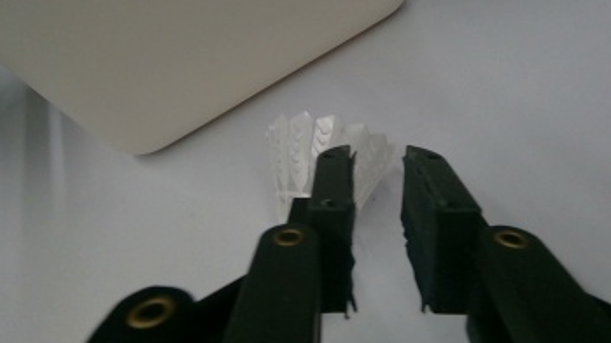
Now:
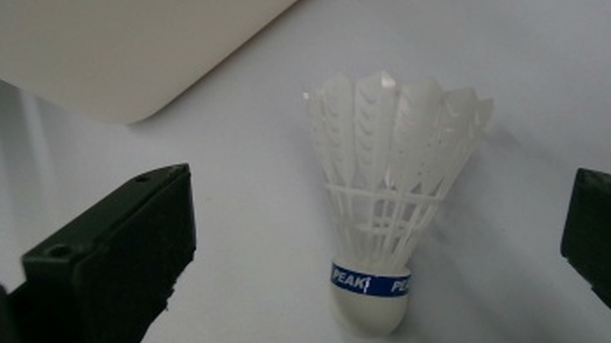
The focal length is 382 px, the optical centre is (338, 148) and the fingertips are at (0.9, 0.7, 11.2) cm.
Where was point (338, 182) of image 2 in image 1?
[280, 188]
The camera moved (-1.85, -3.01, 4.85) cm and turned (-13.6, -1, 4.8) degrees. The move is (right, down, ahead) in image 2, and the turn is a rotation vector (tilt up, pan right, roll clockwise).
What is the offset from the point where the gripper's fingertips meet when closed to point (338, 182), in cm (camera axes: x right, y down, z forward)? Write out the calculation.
Same point in image 1: (280, 188)
Lens distortion: small
With the camera's turn undone = (280, 188) rotated by (13.6, 1, -4.8) degrees = (286, 101)
Parallax in y = 101 - 182 = -81 px
Pixels from centre = 101 - 148 = -47 px
Depth = (focal length * move down - pixels from centre * move ahead) / parallax = (382 * (-3.01) - (-47) * 4.85) / (-81) = (-1149.82 - (-227.95)) / (-81) = -921.87 / (-81) = 11.4 cm
Right of the camera = (x - centre x) * depth / focal length = (338 - 338) * 11.4 / 382 = 0.0 cm
Down from the camera = (y - centre y) * depth / focal length = (182 - 148) * 11.4 / 382 = 1.0 cm
From the fingertips = (right, down, depth) - fingertips = (0.0, 1.0, 11.4) - (0.9, 0.7, 11.2) = (-0.9, 0.3, 0.2) cm
Between the fingers? yes
